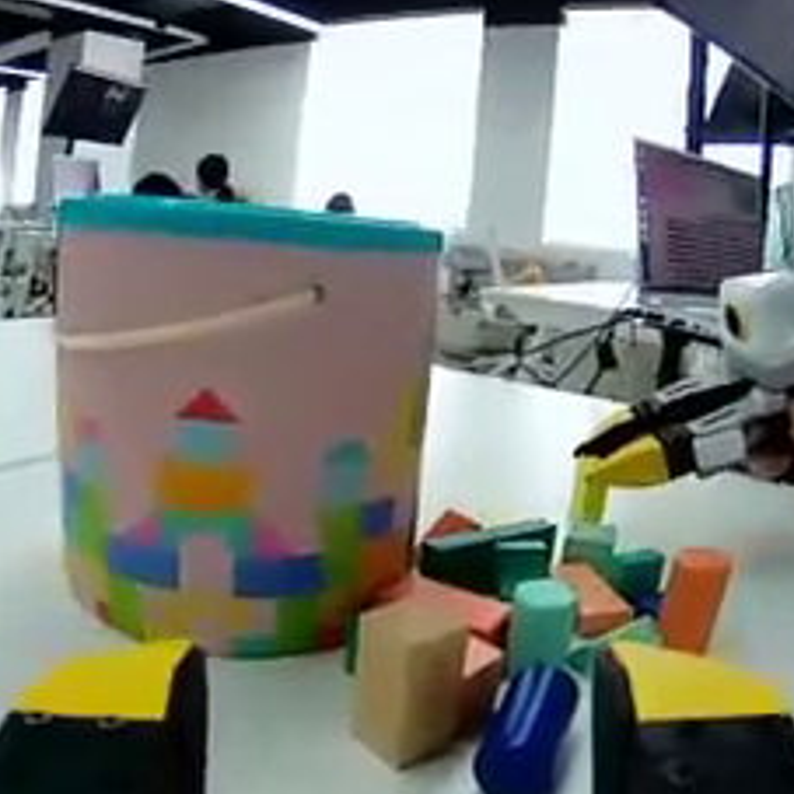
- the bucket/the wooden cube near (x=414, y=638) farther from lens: bucket
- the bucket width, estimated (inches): 6.7
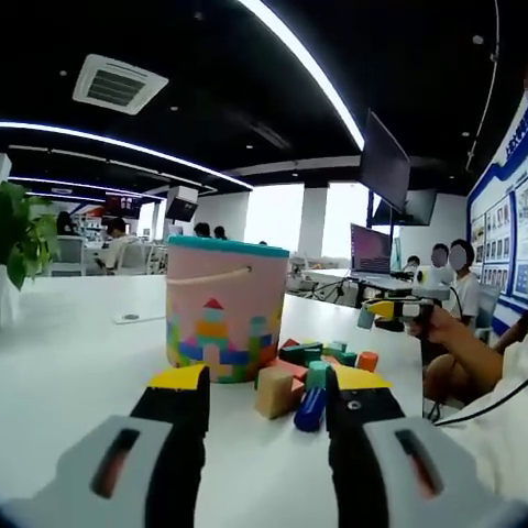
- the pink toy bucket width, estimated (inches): 6.5
